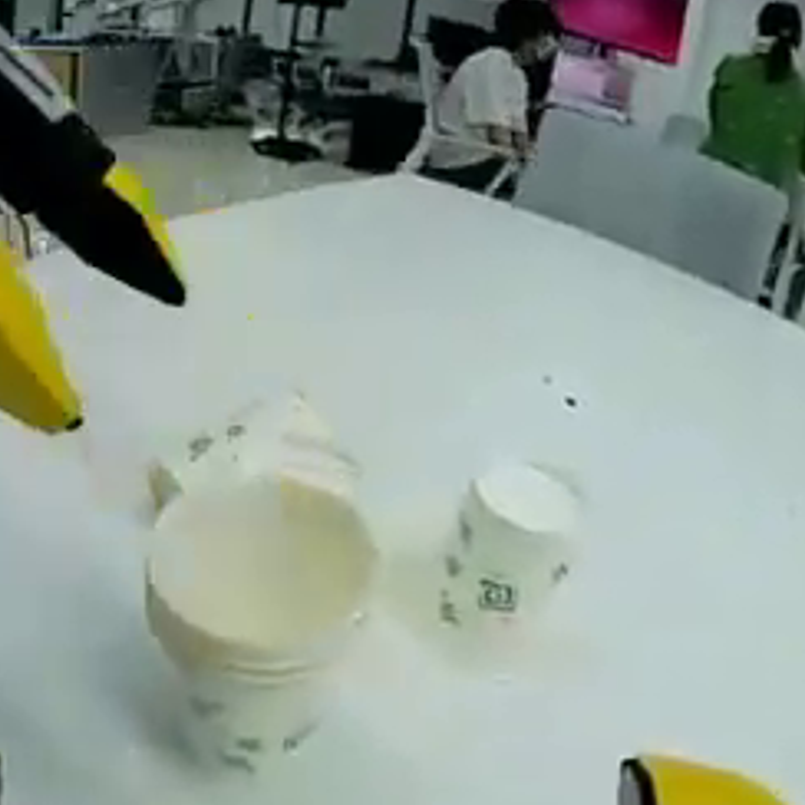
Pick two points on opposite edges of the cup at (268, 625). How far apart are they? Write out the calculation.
Real size ~ 6.2 cm
Opposite edges: (145, 588), (344, 649)
Size in pixels = sqrt((344 - 145)**2 + (649 - 588)**2) = 208 px
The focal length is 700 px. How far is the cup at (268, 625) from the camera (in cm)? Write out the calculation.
Depth = focal length * real size / size in pixels = 700 * 6.2 / 208 = 20.9 cm
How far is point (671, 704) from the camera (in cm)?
29.3
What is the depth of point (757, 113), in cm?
173.1
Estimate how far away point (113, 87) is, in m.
4.277
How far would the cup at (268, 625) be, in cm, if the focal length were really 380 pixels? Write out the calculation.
Depth = focal length * real size / size in pixels = 380 * 6.2 / 208 = 11.3 cm
